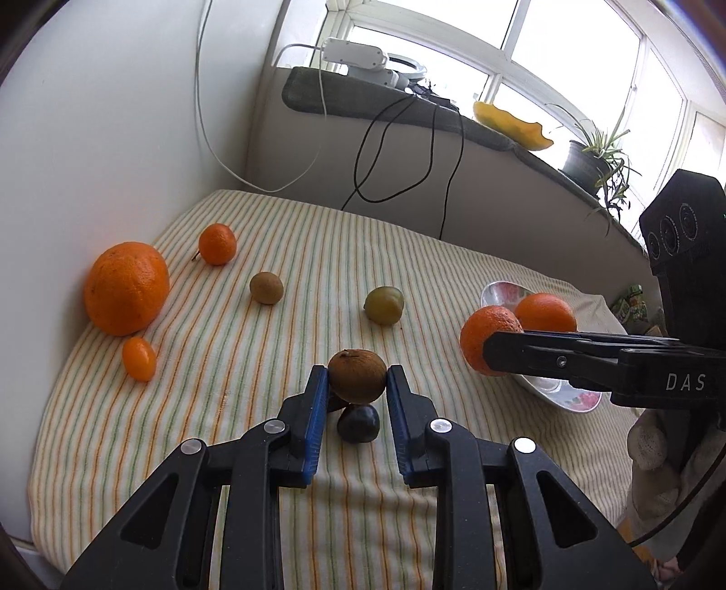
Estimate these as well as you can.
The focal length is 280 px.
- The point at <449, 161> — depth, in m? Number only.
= 0.433
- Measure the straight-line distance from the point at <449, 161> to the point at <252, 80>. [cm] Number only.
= 36.5
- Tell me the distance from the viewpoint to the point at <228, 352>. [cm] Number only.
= 17.0
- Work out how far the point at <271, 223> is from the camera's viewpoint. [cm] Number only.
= 30.2
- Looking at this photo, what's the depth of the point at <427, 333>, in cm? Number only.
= 24.0
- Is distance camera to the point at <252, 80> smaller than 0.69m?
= Yep
